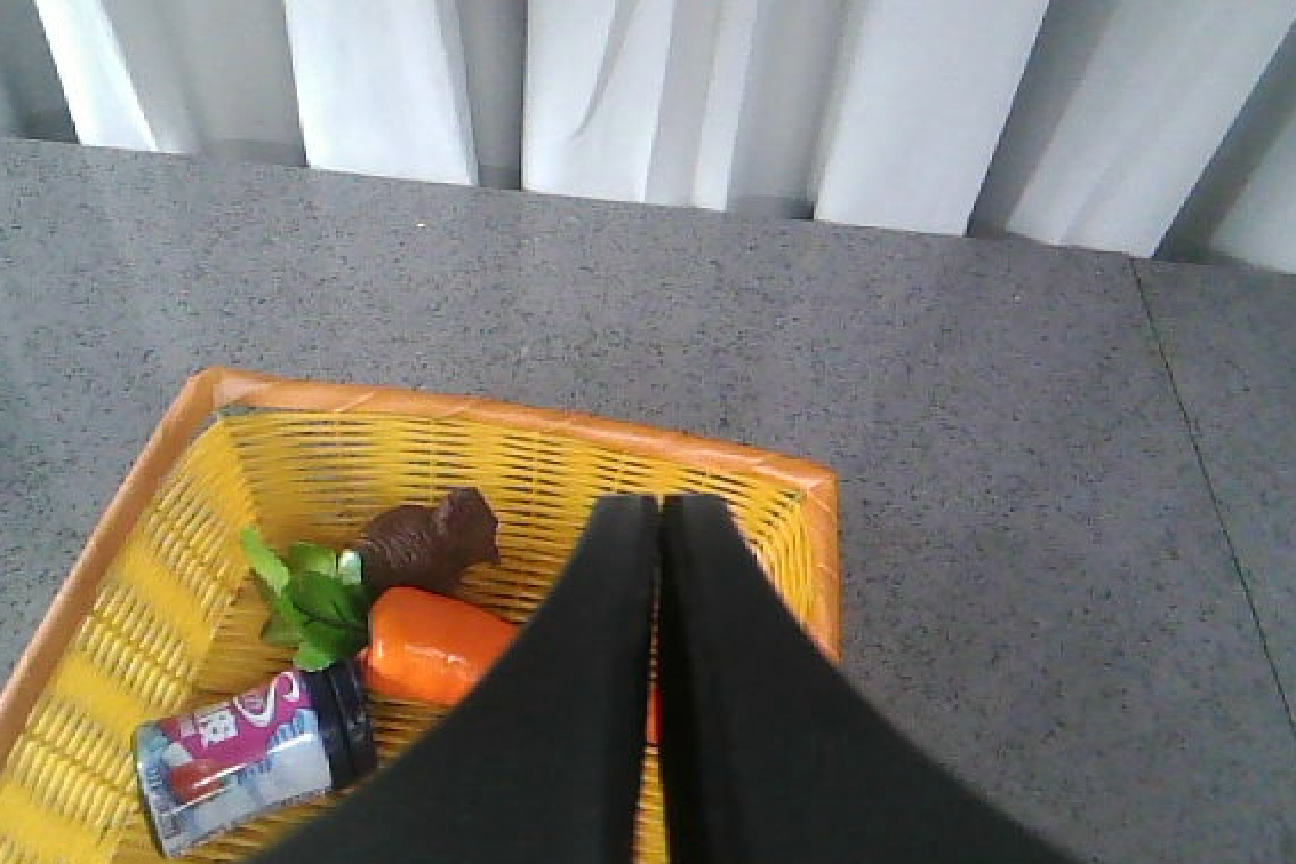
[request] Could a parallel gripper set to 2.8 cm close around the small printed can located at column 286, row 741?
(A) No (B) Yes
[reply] (A)
